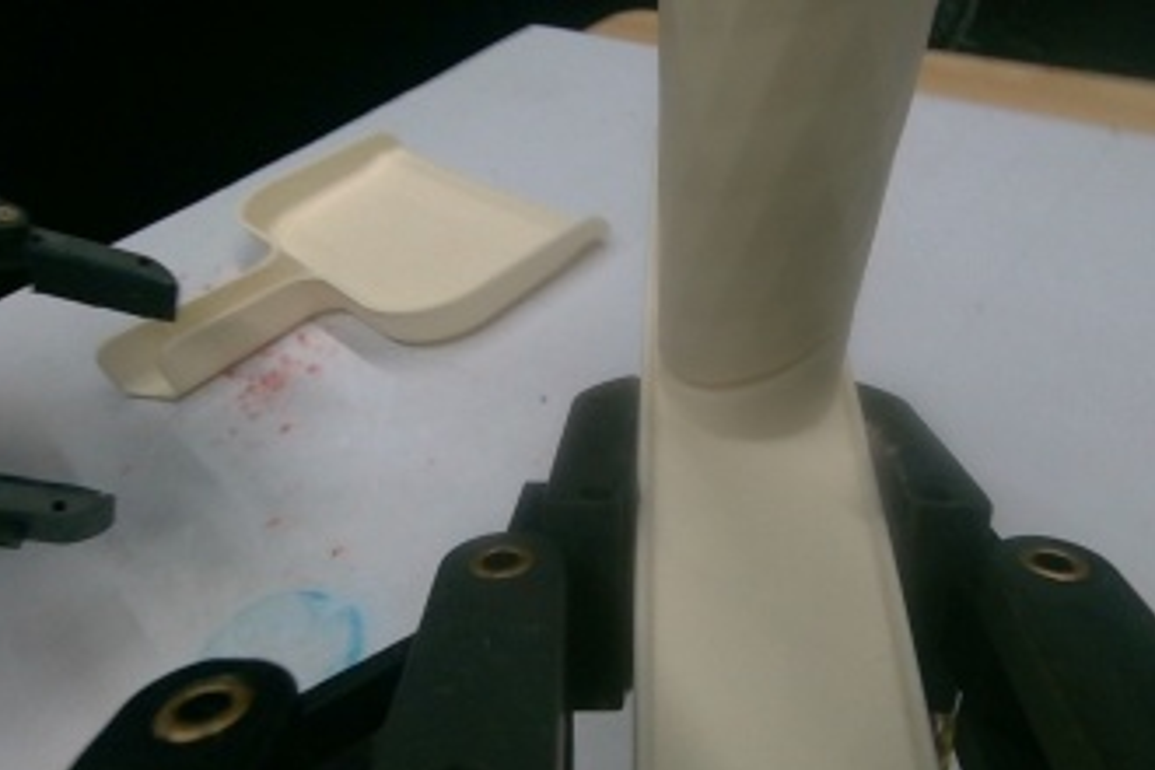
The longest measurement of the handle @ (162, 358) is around 8 cm.
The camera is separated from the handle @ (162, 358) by 29 cm.
